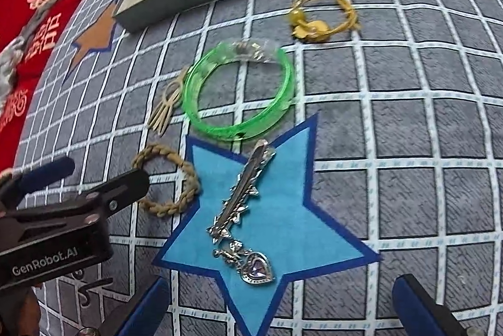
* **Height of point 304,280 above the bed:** 0.0 cm.
